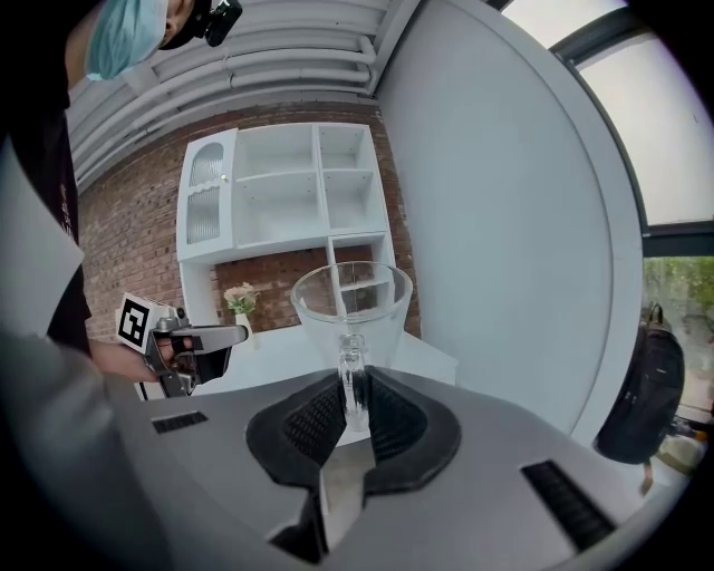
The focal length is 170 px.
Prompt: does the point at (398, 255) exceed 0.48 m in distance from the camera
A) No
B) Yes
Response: B

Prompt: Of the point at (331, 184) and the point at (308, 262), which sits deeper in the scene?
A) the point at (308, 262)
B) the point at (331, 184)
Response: A

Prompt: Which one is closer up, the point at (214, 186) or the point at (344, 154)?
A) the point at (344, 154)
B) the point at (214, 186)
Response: B

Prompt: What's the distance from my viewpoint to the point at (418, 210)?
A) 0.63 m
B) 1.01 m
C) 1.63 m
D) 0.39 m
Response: B

